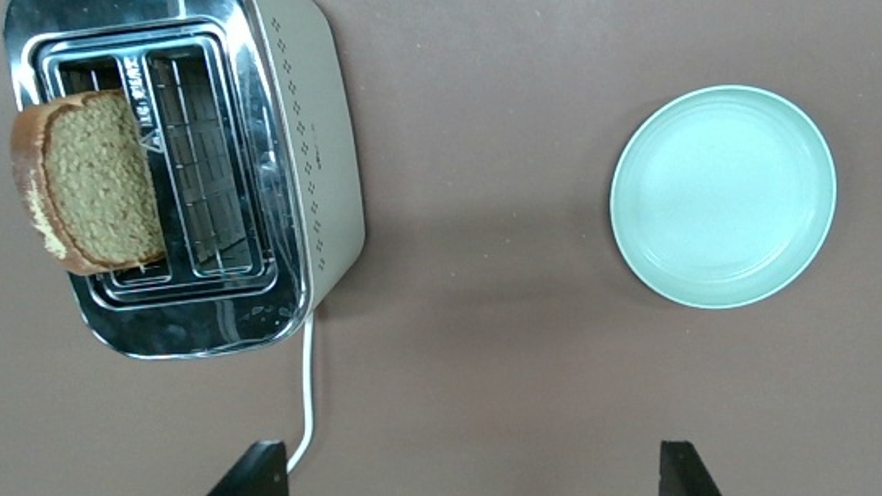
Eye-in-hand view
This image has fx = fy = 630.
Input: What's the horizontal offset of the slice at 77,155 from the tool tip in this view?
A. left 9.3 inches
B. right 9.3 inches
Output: A
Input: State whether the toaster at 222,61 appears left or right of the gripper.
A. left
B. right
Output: A
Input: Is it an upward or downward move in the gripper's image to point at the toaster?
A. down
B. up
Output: B
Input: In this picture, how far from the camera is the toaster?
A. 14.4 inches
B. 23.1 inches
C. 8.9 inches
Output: A
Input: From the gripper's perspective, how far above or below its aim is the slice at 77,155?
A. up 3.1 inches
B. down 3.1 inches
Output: A
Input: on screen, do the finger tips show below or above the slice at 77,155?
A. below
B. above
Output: A
